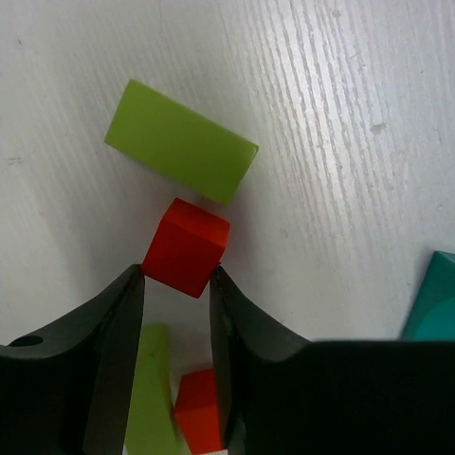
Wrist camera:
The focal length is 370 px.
Q: Suppose I flip the picture like a mirror. Where does the teal arch block seen at (454,305) land relative to the red cube seen at (187,248): left or right? Return JSON.
A: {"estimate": "left"}
Q: Suppose the lime green block seen at (164,135) and the teal arch block seen at (454,305) switched positions. On which side of the teal arch block seen at (454,305) would the lime green block seen at (164,135) then be, right or left? Return JSON.
A: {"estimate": "right"}
